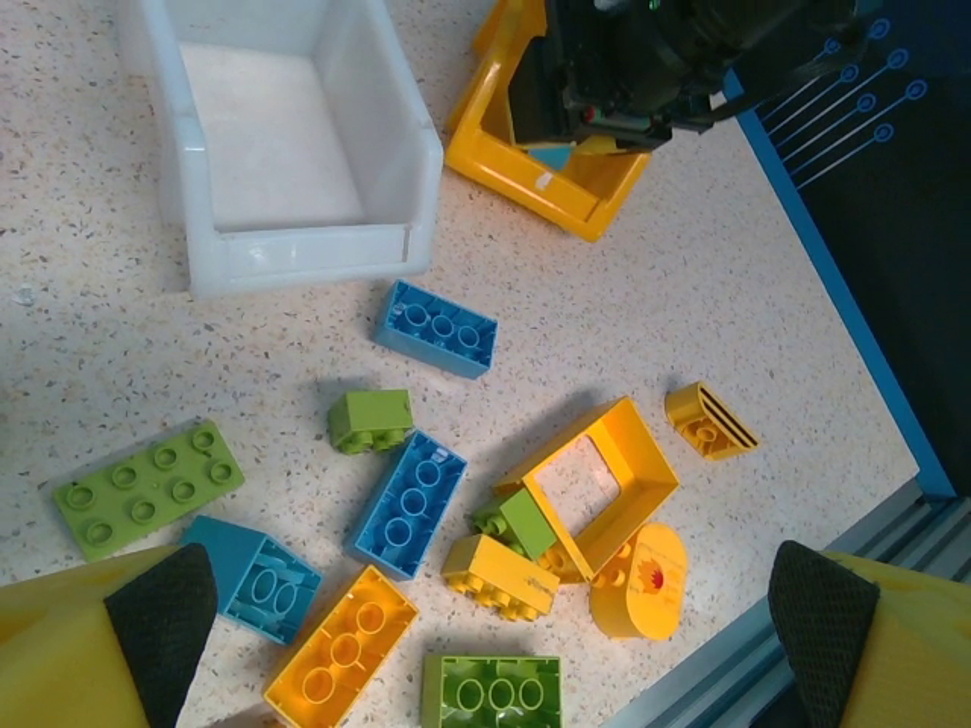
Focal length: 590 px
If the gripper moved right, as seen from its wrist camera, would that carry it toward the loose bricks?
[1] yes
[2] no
2
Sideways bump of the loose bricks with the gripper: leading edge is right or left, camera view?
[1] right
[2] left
2
